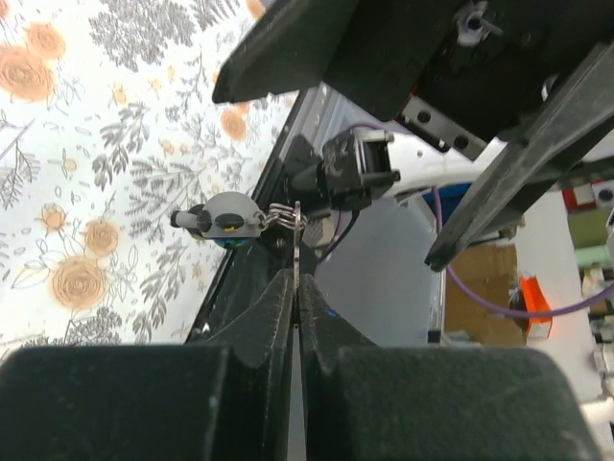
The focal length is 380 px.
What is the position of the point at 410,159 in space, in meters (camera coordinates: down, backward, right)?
(-0.084, -0.428, 0.126)

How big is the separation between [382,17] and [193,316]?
304mm

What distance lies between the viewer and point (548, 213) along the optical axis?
2.512 m

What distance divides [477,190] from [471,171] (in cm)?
36.0

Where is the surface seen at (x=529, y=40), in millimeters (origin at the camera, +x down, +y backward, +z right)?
(-72, -138, 85)

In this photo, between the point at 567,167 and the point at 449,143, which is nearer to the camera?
the point at 567,167

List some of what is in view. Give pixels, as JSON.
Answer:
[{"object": "thin blade", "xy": [297, 238]}, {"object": "panda charm", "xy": [225, 216]}]

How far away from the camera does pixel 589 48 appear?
5.16 inches

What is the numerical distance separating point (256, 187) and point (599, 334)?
7.719 ft

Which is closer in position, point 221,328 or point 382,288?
point 221,328

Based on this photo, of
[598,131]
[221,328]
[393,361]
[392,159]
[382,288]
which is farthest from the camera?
[382,288]

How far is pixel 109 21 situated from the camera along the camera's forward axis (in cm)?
36.4

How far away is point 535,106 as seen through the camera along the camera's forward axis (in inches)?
5.97

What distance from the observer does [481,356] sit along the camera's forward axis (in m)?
0.033

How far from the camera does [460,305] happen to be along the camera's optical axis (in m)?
2.118

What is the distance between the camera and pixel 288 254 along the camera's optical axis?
1.584 feet

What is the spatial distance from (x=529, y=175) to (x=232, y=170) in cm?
37.8

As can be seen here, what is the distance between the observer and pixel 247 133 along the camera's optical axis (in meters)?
0.483
